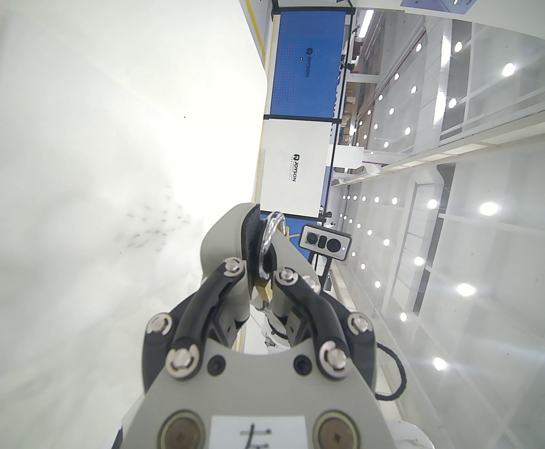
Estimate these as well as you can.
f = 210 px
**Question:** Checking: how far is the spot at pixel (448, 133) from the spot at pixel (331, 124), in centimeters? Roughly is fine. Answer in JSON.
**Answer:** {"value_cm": 320}

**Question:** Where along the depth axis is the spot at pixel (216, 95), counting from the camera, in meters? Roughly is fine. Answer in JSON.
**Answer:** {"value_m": 0.31}

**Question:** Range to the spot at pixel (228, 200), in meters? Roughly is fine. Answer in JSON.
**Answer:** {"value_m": 0.44}

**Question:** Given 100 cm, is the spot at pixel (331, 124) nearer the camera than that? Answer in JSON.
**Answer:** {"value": false}

